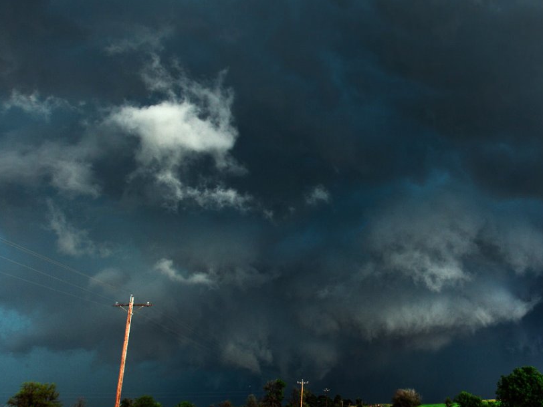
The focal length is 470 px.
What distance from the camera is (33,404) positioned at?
59.3 metres

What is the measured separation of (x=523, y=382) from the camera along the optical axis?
54.5 meters

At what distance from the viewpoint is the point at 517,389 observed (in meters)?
54.5

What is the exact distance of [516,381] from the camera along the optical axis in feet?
184

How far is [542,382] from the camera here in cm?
5273
